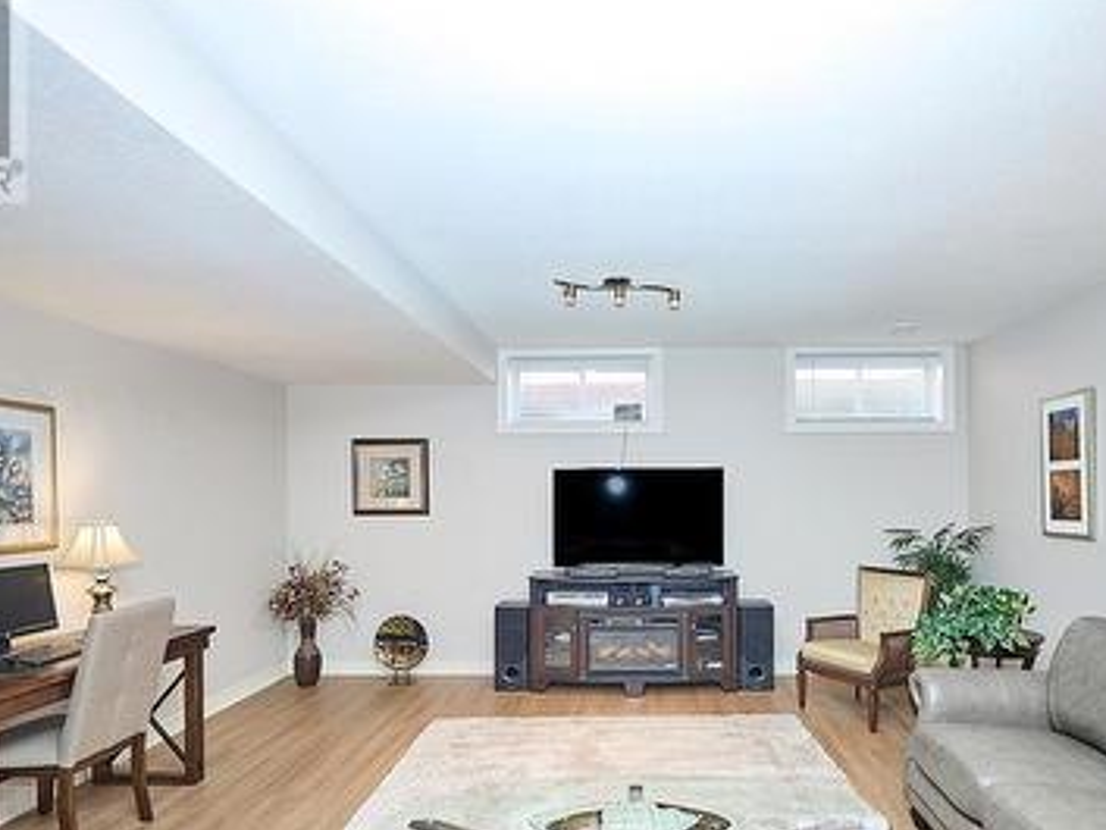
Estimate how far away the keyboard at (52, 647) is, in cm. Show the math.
Edges: (11, 660), (82, 640)
True size ≈ 29.4 cm
Size in the image = √((82 − 11)² + (660 − 640)²) = 74 px
Focal length ≈ 830 px
Depth = focal length × true size ÷ size in the image = 830 × 29.4 ÷ 74 = 329.8 cm
